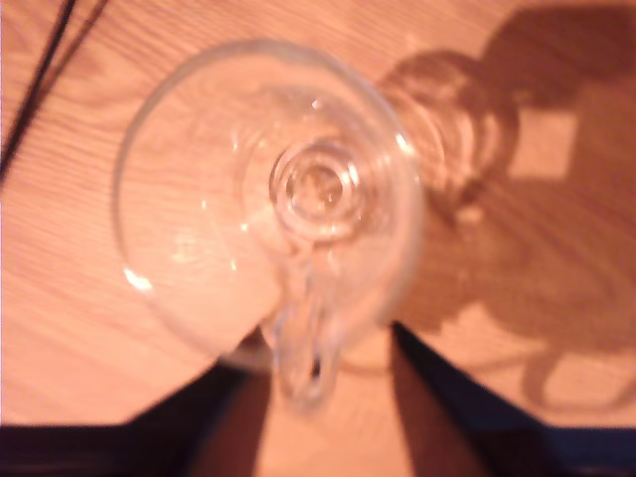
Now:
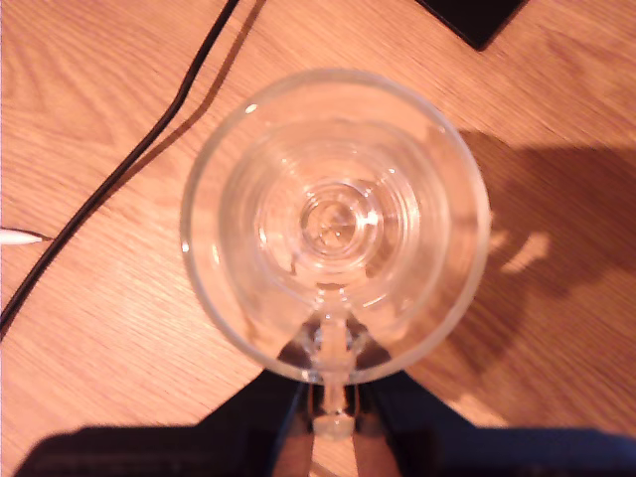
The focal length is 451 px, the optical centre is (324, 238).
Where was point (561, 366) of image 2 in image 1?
[542, 204]
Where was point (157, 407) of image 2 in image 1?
[139, 313]
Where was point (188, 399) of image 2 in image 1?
[166, 301]
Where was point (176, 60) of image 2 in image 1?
out of view
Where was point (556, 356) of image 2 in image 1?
[535, 194]
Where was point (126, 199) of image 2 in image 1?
[56, 106]
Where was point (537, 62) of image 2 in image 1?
out of view
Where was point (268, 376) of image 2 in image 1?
on the gripper
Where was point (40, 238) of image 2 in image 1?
out of view
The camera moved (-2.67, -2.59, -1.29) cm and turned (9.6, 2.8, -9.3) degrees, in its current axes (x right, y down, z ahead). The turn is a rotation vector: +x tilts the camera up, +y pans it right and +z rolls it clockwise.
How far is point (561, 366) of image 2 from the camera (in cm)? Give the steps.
In image 1: (542, 204)
Lens distortion: small
Without the rotation = (542, 204) rotated by (-9.6, -2.8, 9.3) degrees = (514, 313)
Shift in y = 313 - 366 = -53 px
Pixels from centre = 313 - 238 = 75 px
Depth = (focal length × move down - pixels from centre × move ahead) / shift = (451 × (-2.59) - 75 × (-1.29)) / (-53) = (-1168.09 - (-96.75)) / (-53) = -1071.34 / (-53) = 20.2 cm
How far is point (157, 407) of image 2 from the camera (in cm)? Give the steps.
In image 1: (139, 313)
Lens distortion: small
Without the rotation = (139, 313) rotated by (-9.6, -2.8, 9.3) degrees = (88, 361)
Shift in x = 88 - 157 = -69 px
Pixels from centre = 88 - 324 = -236 px
Depth = (focal length × move right - pixels from centre × move ahead) / shift = (451 × (-2.67) - (-236) × (-1.29)) / (-69) = (-1204.17 - 304.44) / (-69) = -1508.61 / (-69) = 21.9 cm
